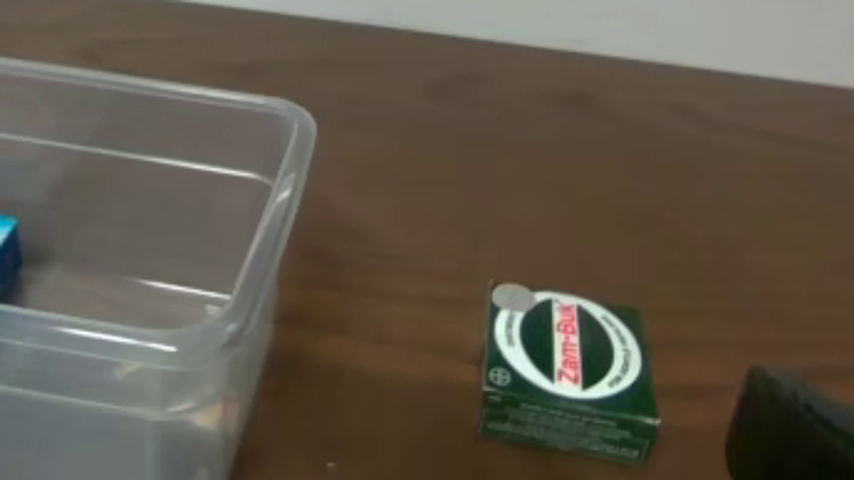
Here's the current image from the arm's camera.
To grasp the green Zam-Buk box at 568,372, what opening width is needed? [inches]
Approximately 2.4 in.

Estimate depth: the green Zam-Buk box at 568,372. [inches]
Approximately 11.6 in.

